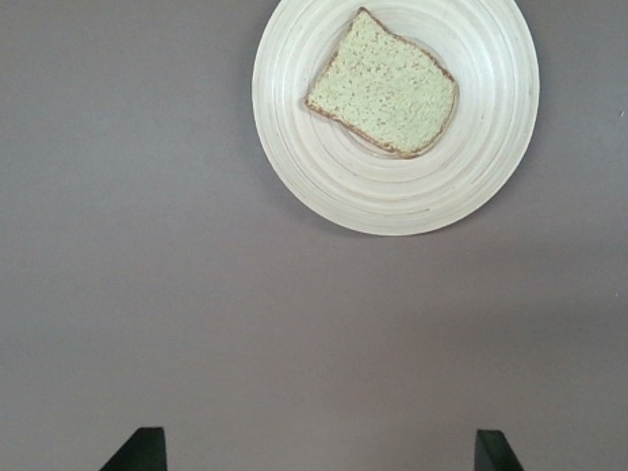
> Estimate the real-world distance between the plate at (493,136) and the bread at (385,84).
(a) 12.8 cm
(b) 1.8 cm
(c) 3.5 cm
(d) 6.7 cm
a
> Grasp planning: width of the bread?
(a) 13.9 cm
(b) 23.3 cm
(c) 39.0 cm
(d) 8.3 cm
a
> Guess how far the plate is from the lens.
(a) 10.8 cm
(b) 32.4 cm
(c) 56.2 cm
(d) 18.7 cm
c
